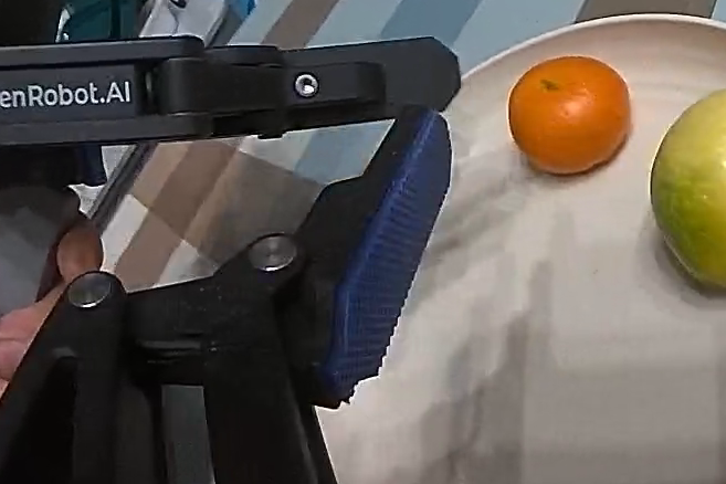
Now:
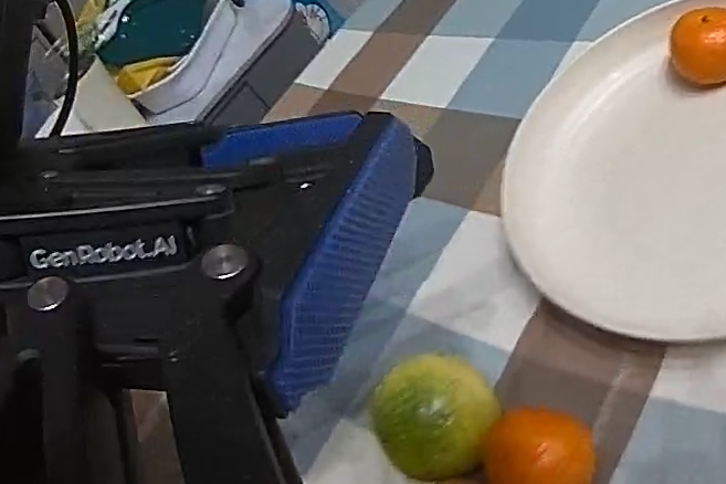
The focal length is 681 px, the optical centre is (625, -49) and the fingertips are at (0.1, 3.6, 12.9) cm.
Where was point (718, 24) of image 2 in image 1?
[576, 86]
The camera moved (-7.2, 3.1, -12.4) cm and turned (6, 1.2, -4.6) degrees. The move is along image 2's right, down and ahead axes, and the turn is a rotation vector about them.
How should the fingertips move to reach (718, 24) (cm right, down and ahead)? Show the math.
Same point in image 1: (576, 86)
Lens distortion: small
Corrected for the turn = (576, 86) rotated by (-6, -1.2, 4.6) degrees = (546, 157)
Disparity in x = 546 - 718 = -172 px
Pixels from centre = 546 - 625 = -79 px
Depth = (focal length · move right - pixels from centre · move ahead) / disparity = (681 · (-7.2) - (-79) · (-12.4)) / (-172) = (-4903.2 - 979.6) / (-172) = -5882.8 / (-172) = 34.2 cm
Right of the camera = (x - centre x) · depth / focal length = (718 - 625) · 34.2 / 681 = 4.7 cm
Down from the camera = (y - centre y) · depth / focal length = (24 - (-49)) · 34.2 / 681 = 3.7 cm
Offset = (right, down, depth) - fingertips = (4.7, 3.7, 34.2) - (0.1, 3.6, 12.9) = (4.6, 0.1, 21.3) cm
Between the fingers? no
